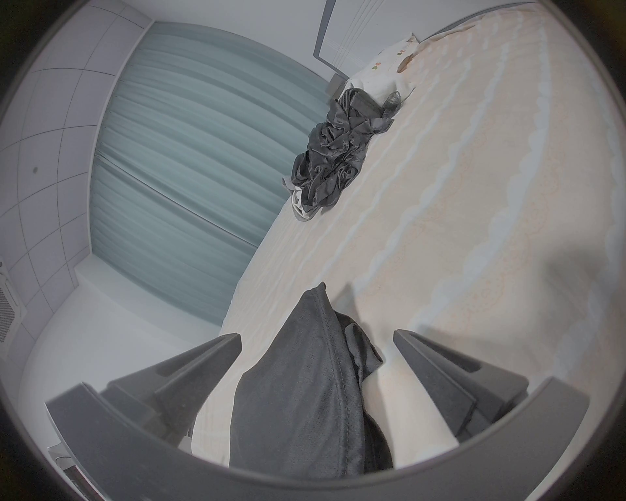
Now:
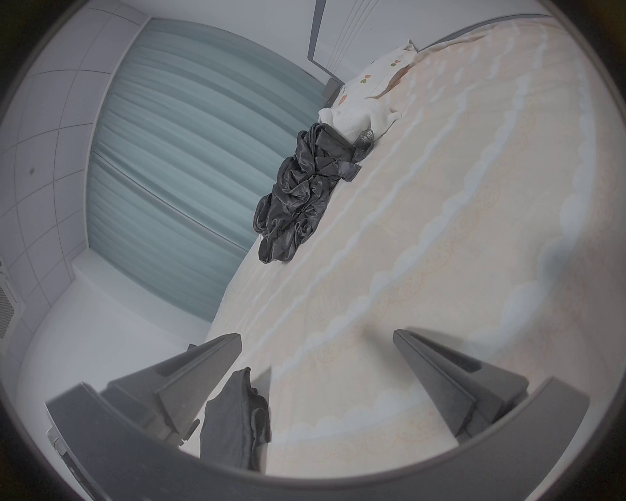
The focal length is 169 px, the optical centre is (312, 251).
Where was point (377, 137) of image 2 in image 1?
[402, 99]
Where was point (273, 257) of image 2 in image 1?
[317, 202]
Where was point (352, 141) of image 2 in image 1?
[381, 103]
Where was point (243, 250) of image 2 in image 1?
[253, 246]
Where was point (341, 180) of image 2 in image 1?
[375, 134]
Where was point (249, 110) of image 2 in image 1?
[256, 107]
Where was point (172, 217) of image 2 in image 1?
[180, 216]
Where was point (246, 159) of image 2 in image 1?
[255, 155]
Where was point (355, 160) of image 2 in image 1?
[386, 117]
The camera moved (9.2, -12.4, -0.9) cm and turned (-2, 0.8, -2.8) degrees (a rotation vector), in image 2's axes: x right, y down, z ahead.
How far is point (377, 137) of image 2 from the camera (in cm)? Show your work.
Match in image 1: (402, 99)
Lens distortion: too large to triangulate
Depth ~ 27.0 cm
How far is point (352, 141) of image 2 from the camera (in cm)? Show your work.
Match in image 1: (381, 103)
Lens distortion: too large to triangulate
Depth ~ 29.5 cm
